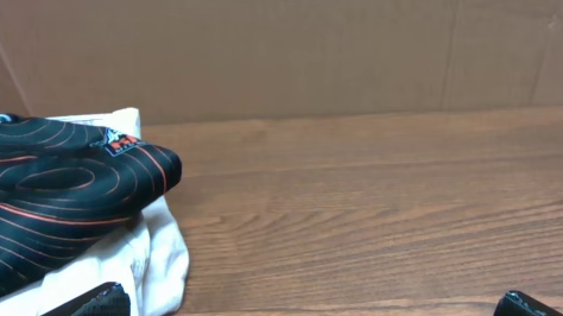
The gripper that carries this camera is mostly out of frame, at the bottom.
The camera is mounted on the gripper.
Query: Is the striped black garment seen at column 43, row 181 leftward or rightward of the gripper?
Result: left
Query: From the camera, how far is the striped black garment in meters? Just the number.
Result: 0.264
